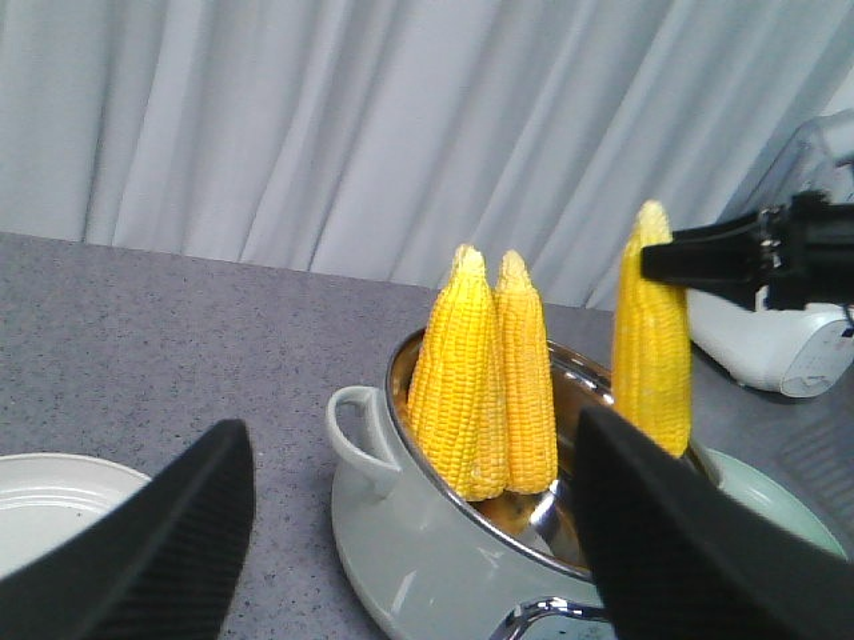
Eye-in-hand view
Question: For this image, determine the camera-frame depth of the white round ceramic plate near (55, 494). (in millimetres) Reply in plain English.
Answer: The z-distance from the camera to the white round ceramic plate near (55, 494) is 402 mm.

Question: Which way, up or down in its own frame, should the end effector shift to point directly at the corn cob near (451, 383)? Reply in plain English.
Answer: For pointing at the corn cob near (451, 383), the required vertical shift in the end effector's frame is down.

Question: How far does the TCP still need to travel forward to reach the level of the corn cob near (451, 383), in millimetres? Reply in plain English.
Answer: The approach-axis offset between the TCP and the corn cob near (451, 383) is 269 mm.

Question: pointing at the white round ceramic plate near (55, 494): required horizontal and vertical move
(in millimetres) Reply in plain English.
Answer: The sideways and vertical offset from the gripper's axis to the white round ceramic plate near (55, 494) is 212 mm to the left and 189 mm down.

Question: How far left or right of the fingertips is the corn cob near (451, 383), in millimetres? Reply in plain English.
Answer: The off-center distance of the corn cob near (451, 383) from the gripper centerline is 29 mm to the right.

